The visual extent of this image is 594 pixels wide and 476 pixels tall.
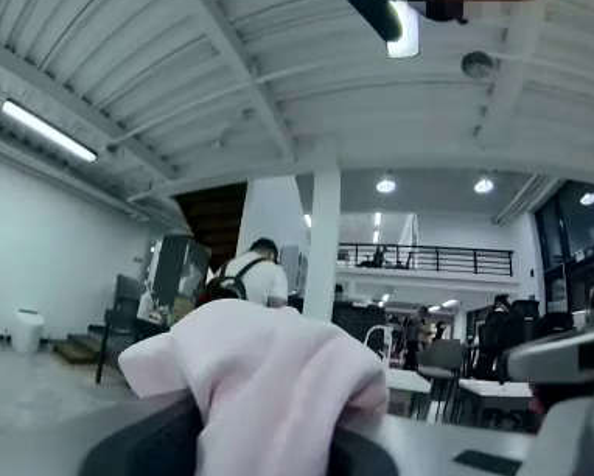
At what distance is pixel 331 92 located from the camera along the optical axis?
190.6 cm

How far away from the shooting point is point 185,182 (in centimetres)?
280.9

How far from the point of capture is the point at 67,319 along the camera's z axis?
7.638 feet

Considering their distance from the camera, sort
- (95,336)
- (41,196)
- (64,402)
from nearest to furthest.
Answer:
1. (64,402)
2. (41,196)
3. (95,336)

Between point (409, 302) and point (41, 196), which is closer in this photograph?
point (41, 196)

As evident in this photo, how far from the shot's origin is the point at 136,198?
3.020 m

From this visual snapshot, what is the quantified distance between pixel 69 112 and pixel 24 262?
2.171 metres

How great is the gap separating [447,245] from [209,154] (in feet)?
26.284

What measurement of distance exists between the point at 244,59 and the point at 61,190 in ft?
10.778

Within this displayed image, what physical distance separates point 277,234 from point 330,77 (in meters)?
2.163

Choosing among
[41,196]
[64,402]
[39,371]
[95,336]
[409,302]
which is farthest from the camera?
[409,302]

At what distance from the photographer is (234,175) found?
267.6 cm

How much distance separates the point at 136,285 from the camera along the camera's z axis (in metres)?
3.524

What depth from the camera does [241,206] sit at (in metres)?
3.275

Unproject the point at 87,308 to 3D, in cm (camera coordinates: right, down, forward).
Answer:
(-332.6, 107.9, 269.5)

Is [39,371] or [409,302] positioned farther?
[409,302]

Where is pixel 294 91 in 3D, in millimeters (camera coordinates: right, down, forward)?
(32, -1236, 1901)

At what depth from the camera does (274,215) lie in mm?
3354

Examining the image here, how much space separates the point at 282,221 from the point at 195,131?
1.831 metres

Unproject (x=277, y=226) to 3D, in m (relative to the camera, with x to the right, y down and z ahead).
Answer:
(-0.276, -0.173, 3.462)

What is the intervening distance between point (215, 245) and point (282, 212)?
125.3 cm

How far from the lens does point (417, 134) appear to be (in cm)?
220.4

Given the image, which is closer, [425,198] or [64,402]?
[64,402]
